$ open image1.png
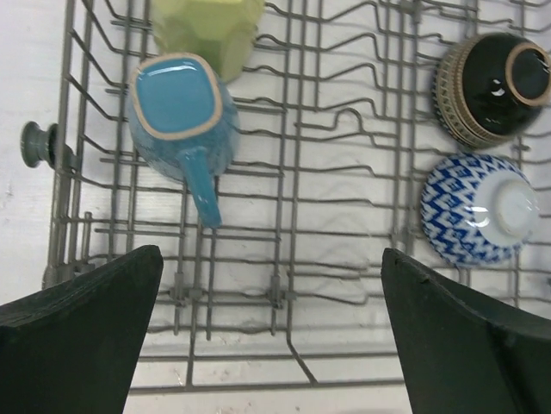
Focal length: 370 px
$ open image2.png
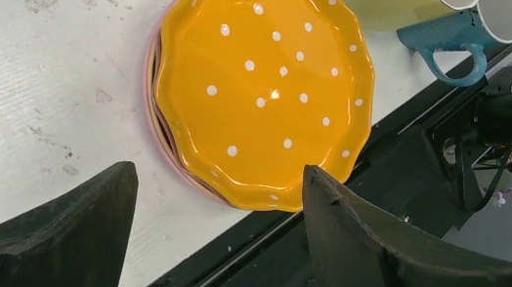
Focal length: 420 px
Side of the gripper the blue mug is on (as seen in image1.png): left
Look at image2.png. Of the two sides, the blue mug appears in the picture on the right.
